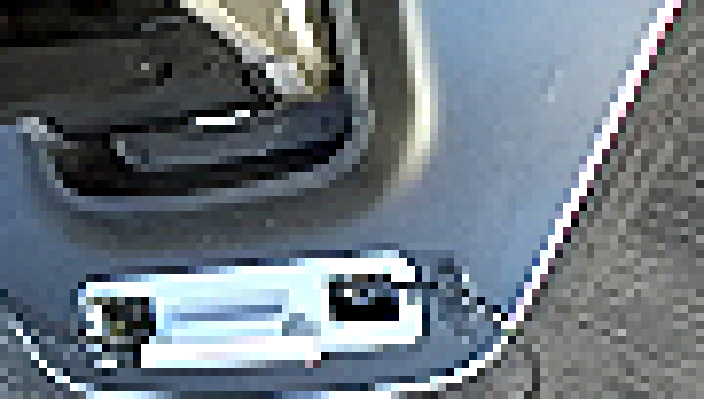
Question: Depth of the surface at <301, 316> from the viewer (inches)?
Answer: Its depth is about 16.6 in.

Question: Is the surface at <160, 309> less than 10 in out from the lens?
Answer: No

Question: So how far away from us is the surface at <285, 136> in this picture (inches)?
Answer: 17.6 in.

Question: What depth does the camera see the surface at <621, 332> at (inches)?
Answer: Roughly 28.4 in.

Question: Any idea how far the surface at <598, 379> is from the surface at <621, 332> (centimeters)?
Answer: About 5.8 cm apart.

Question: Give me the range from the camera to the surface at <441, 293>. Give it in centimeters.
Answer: Estimated at 41.2 cm.

